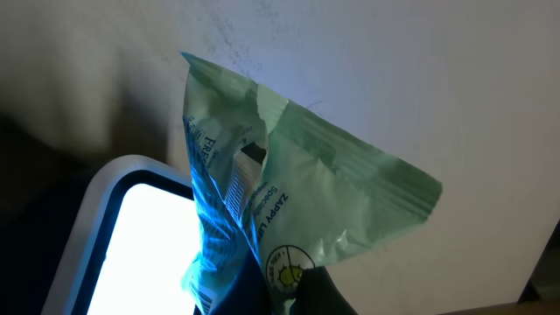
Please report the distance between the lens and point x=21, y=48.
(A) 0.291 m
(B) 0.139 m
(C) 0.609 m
(B)
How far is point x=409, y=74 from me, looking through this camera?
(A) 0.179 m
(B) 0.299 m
(A)
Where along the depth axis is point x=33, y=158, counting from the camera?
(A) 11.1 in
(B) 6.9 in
(B)
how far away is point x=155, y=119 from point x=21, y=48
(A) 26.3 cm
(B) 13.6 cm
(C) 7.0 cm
(C)
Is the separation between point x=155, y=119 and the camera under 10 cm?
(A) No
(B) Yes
(A)
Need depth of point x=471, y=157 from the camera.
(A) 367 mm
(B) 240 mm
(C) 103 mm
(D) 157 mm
(B)
